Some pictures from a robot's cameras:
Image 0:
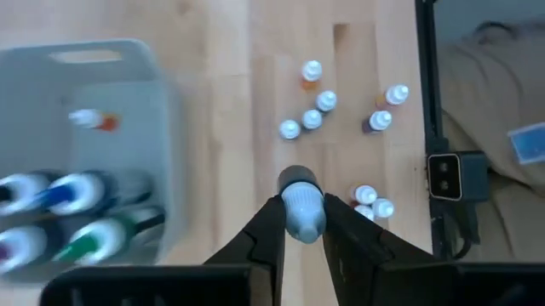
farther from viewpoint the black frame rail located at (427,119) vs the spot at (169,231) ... the black frame rail located at (427,119)
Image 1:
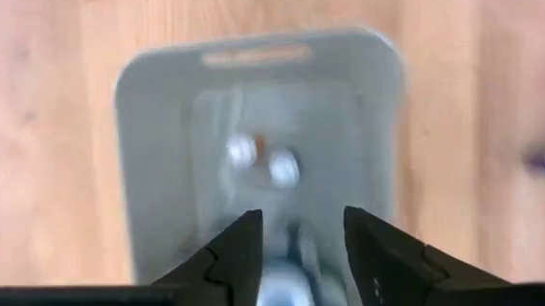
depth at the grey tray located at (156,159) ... 196 millimeters
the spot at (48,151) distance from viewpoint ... 252 millimeters
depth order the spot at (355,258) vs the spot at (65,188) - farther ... the spot at (65,188)
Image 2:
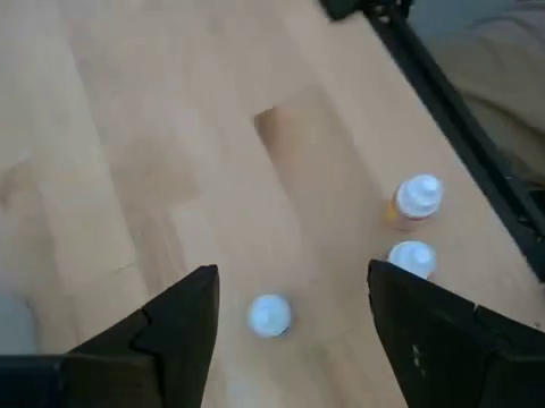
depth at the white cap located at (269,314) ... 148 millimeters
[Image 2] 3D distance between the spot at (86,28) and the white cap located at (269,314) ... 241 millimeters
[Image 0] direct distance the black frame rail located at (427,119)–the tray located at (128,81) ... 329 millimeters
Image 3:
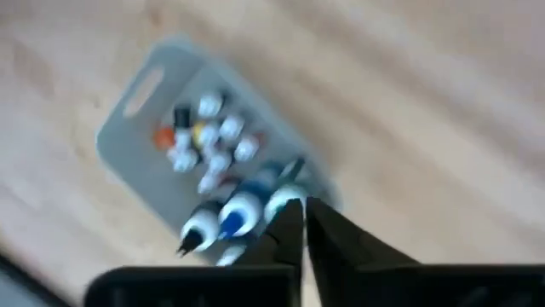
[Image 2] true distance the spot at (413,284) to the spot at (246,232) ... 123 millimeters
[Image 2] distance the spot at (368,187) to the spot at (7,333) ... 212 millimeters
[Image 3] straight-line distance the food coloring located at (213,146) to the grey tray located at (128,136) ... 84 millimeters
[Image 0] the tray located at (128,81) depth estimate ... 300 millimeters
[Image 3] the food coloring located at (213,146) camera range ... 290 millimeters
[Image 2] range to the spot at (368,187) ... 201 millimeters
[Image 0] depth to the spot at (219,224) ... 293 millimeters
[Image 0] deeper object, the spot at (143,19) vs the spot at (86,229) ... the spot at (143,19)
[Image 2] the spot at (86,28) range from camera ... 257 millimeters
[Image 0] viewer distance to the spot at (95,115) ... 270 millimeters
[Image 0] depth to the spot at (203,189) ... 296 millimeters
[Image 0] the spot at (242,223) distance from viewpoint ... 293 millimeters
